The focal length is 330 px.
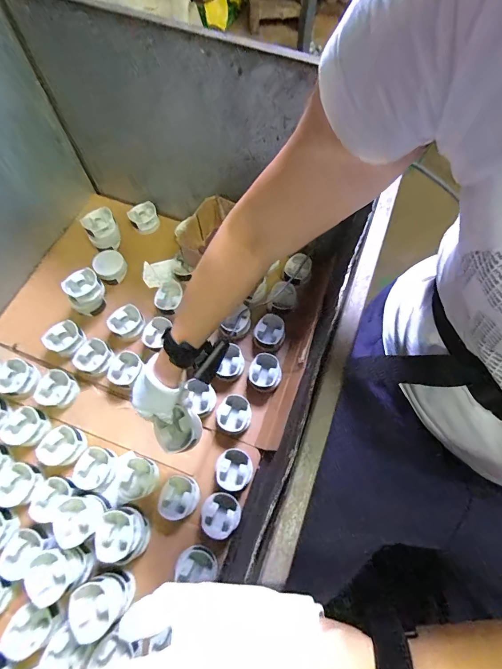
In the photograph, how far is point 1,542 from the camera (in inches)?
23.78

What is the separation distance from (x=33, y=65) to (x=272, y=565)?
0.926 meters

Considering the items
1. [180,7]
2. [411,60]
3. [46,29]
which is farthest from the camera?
[180,7]

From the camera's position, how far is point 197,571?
597 mm

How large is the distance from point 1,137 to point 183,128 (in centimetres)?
42.2

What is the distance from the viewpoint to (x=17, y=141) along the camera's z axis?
749mm

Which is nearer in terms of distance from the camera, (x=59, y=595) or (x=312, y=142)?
(x=312, y=142)

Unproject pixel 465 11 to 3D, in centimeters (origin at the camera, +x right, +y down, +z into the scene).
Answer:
(8.6, -12.9, 13.3)

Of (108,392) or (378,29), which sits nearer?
(378,29)

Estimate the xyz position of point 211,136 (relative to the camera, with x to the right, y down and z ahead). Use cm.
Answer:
(-7.6, -38.1, 63.8)

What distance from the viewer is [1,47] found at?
59.2 centimetres

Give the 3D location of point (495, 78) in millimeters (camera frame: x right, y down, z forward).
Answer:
(104, -109, 141)

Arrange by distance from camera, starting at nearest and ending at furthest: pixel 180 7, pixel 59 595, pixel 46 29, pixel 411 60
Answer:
pixel 411 60
pixel 59 595
pixel 46 29
pixel 180 7

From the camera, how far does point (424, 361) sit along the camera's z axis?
0.336 meters

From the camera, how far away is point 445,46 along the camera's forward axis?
143 millimetres

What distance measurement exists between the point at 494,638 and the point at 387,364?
218 millimetres

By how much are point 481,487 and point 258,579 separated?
0.274 metres

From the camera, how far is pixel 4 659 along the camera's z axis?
53.7 centimetres

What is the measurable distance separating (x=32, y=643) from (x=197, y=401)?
1.555 ft

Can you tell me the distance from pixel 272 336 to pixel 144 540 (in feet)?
1.577

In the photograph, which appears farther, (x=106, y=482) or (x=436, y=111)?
(x=106, y=482)

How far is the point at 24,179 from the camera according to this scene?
2.694 ft

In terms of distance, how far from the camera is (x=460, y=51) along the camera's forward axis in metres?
0.142
